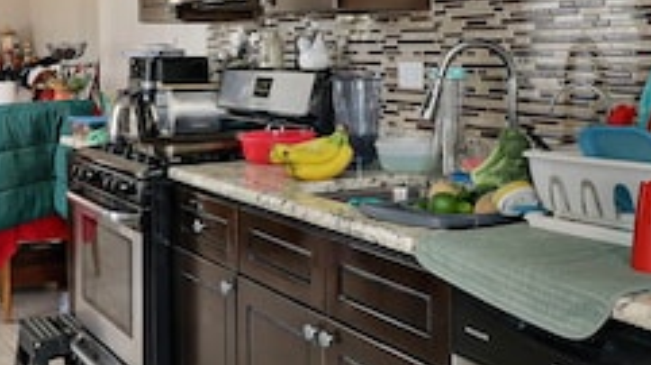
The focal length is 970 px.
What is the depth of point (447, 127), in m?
2.521
